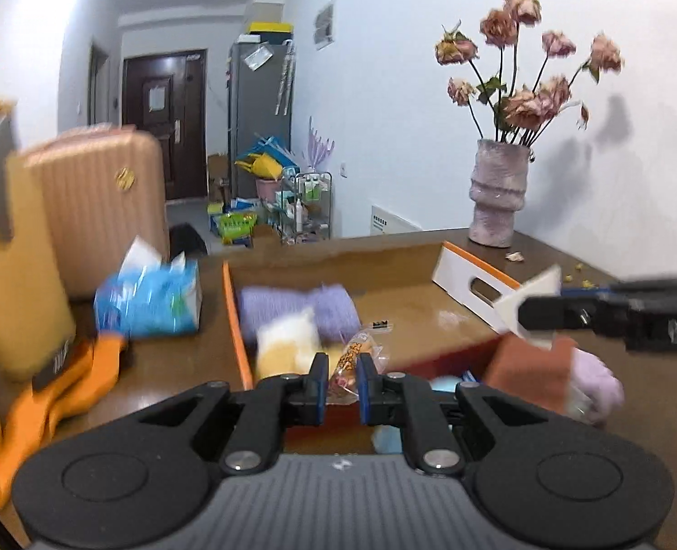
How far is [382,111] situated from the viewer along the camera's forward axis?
4.849 ft

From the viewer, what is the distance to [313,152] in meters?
2.40

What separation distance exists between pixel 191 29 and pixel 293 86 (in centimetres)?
227.0

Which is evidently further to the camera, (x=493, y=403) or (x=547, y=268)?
(x=547, y=268)

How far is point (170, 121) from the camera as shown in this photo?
375.0cm

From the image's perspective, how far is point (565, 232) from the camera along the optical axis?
0.73 m

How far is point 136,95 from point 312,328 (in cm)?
469.0

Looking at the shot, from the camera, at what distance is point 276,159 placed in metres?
2.53

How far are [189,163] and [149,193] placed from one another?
4.28 m

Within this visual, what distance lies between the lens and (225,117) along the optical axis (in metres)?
3.98

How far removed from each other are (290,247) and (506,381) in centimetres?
50.0

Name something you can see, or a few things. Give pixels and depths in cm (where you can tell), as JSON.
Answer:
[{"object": "yellow-white soft toy", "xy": [283, 345], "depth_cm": 27.9}, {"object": "dark brown wooden table", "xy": [173, 370], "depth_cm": 31.8}, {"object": "brown sponge block", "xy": [524, 372], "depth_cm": 23.2}, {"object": "cardboard box", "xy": [468, 287], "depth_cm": 45.5}, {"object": "wrapped snack", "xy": [352, 365]}, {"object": "purple plush towel", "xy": [320, 308]}]

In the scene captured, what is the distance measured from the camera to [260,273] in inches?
16.35

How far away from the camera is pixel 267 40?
248.0 cm

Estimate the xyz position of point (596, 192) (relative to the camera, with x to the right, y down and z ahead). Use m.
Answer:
(0.614, -0.199, 0.622)

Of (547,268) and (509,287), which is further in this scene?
(547,268)

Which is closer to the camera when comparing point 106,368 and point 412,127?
point 106,368

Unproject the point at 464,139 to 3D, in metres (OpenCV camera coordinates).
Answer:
(0.430, -0.465, 1.040)
